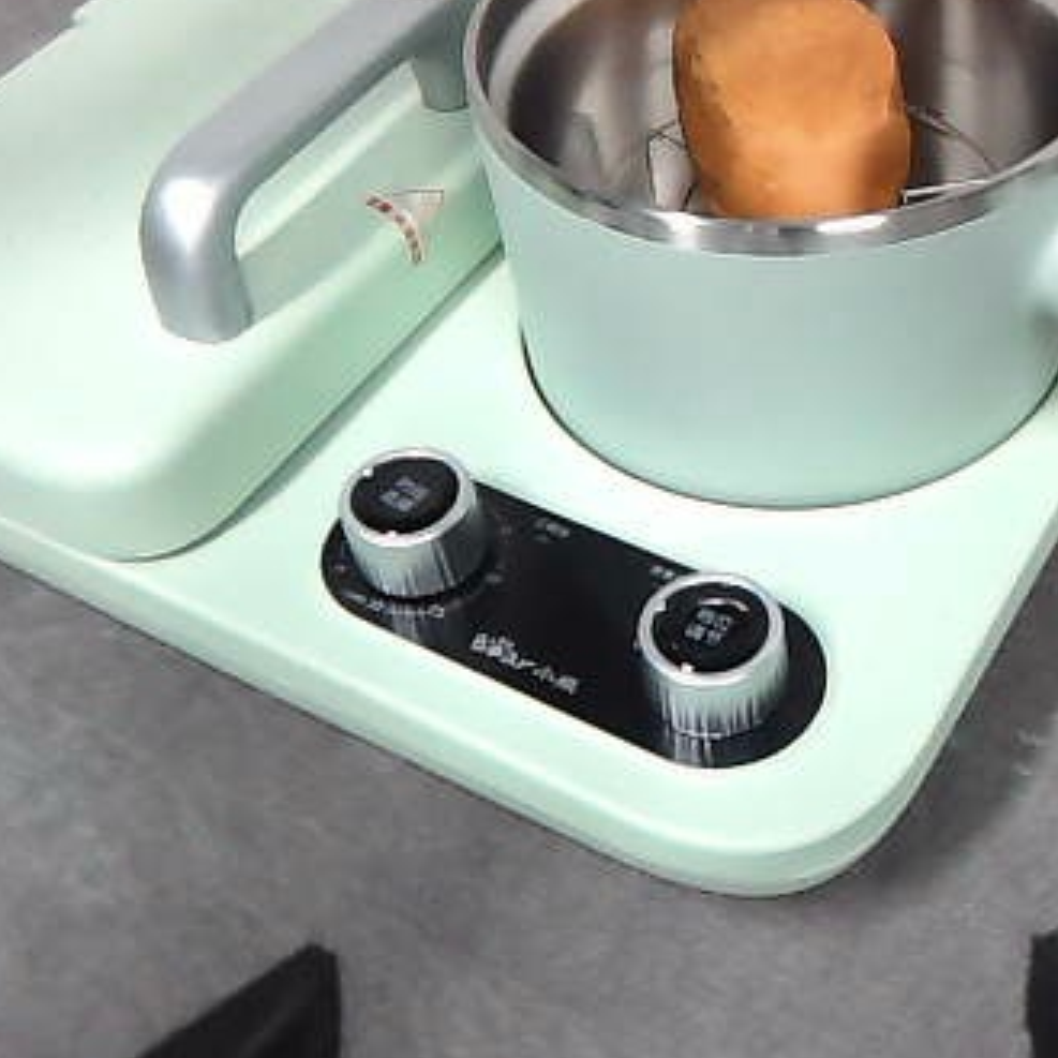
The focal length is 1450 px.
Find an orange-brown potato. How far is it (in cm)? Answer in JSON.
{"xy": [795, 85], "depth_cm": 33.8}
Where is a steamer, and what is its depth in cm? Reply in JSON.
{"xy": [795, 358], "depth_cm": 32.8}
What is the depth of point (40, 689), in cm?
42.1
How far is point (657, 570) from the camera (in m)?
0.357
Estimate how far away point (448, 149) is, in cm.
41.6
